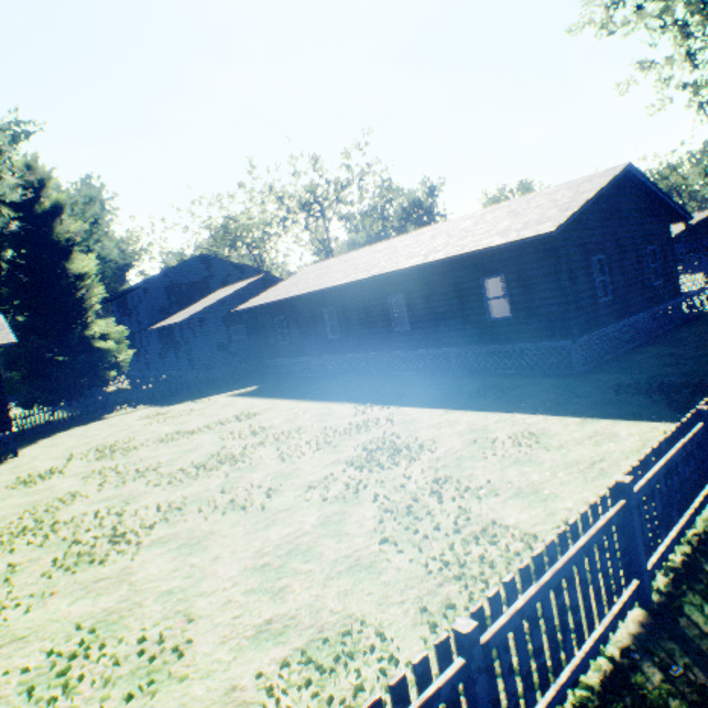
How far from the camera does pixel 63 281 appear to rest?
28044mm

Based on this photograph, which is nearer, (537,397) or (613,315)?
(537,397)

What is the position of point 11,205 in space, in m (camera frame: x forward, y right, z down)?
(27.95, -19.43, -8.54)

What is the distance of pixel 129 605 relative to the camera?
6998 millimetres

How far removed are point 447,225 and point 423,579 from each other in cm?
1920

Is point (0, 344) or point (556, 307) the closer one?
point (556, 307)

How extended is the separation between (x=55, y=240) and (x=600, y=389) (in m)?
29.0

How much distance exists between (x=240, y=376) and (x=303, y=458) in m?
20.7

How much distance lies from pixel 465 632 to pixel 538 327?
14104 millimetres

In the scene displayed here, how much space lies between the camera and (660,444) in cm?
544

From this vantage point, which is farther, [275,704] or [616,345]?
[616,345]

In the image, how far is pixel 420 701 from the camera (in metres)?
2.97

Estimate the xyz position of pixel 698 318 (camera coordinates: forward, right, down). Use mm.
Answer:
(21297, 15594, -1664)

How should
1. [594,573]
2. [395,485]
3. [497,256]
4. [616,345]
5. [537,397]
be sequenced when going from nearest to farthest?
[594,573] < [395,485] < [537,397] < [497,256] < [616,345]

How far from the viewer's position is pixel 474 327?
58.7 feet

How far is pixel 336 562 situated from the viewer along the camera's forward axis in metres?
6.94

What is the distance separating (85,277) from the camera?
2997 cm

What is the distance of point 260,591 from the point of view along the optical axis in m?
6.63

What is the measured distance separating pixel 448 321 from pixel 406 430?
23.9ft

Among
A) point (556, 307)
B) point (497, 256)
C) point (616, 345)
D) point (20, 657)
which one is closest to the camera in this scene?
point (20, 657)

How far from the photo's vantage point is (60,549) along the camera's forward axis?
31.3ft

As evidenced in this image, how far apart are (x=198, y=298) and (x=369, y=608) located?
39.4m

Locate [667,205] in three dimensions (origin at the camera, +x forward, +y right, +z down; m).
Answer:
(20.06, 13.59, -6.44)
